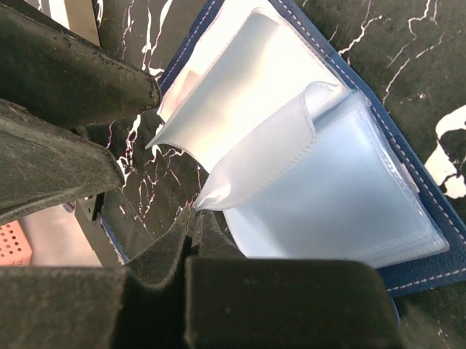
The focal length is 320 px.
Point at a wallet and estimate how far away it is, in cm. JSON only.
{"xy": [322, 189], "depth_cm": 13.5}
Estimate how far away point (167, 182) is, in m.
0.255
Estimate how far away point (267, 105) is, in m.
0.157
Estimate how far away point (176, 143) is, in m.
0.215
